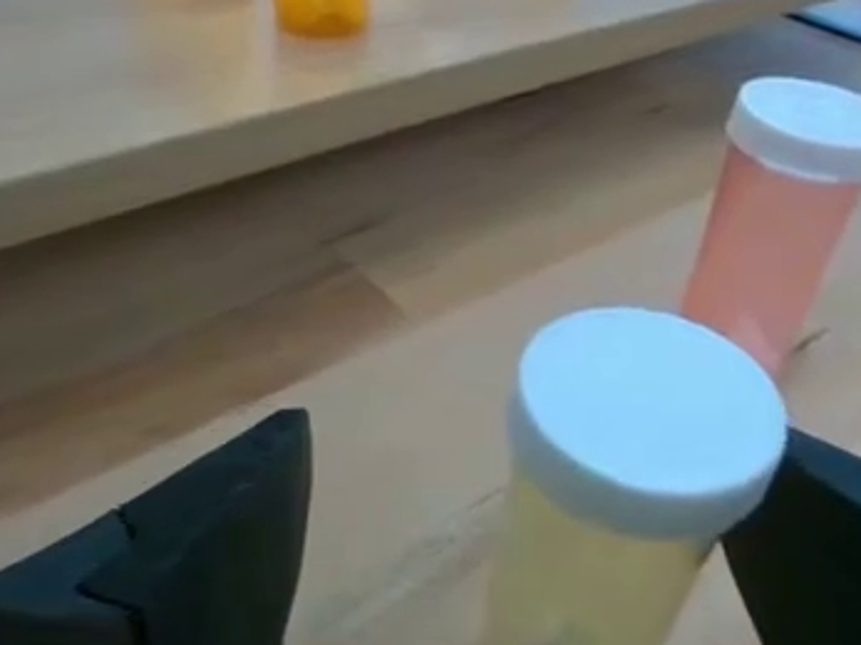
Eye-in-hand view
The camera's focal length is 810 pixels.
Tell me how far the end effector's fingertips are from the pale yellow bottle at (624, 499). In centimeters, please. ~3.9 cm.
